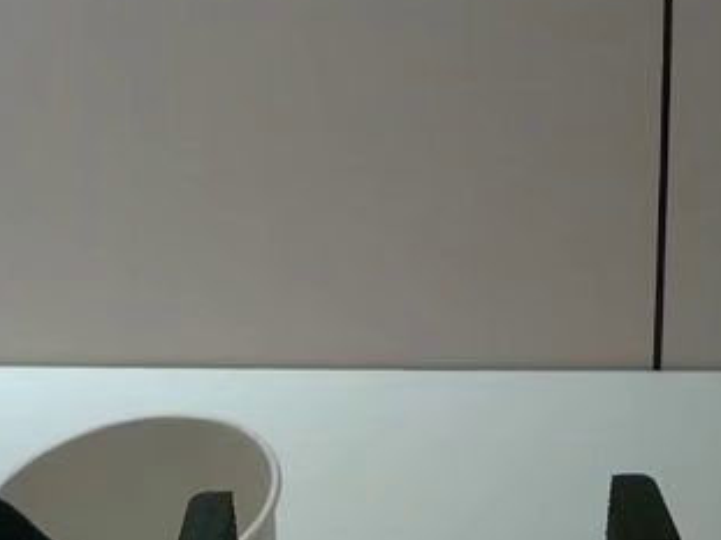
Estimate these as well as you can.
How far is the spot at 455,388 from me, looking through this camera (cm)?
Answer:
About 52.2 centimeters.
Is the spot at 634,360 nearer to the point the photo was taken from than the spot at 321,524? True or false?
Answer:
False.
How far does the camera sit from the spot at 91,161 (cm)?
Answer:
About 52.2 centimeters.
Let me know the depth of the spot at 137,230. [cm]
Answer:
About 53.7 centimeters.
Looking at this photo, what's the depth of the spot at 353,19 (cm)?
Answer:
About 46.1 centimeters.
